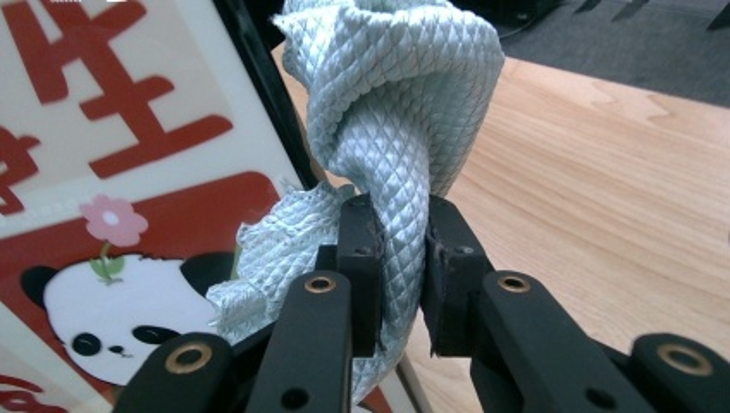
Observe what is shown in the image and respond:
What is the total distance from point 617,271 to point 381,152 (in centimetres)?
19.6

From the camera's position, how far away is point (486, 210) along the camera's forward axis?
26.6 centimetres

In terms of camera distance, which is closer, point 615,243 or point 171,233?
point 171,233

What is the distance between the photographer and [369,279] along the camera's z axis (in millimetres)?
75

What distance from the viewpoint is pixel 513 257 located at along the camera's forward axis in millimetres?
239

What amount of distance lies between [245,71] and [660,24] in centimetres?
156.1

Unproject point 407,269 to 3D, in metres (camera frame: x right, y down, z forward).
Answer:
(0.010, 0.015, 0.086)

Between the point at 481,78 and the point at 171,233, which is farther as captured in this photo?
the point at 171,233

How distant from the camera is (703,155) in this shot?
9.24 inches

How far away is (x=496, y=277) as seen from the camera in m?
0.073

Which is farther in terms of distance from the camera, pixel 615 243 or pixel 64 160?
pixel 615 243

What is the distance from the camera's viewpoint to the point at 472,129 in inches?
3.75

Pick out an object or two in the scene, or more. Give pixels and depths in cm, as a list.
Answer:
- pale cloth (388,129): 8.6 cm

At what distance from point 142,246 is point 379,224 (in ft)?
0.276

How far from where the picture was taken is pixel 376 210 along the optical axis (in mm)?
88

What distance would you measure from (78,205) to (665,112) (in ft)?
1.118

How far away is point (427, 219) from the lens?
0.294 ft

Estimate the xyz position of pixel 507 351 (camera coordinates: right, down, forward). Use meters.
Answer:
(0.023, 0.024, 0.060)
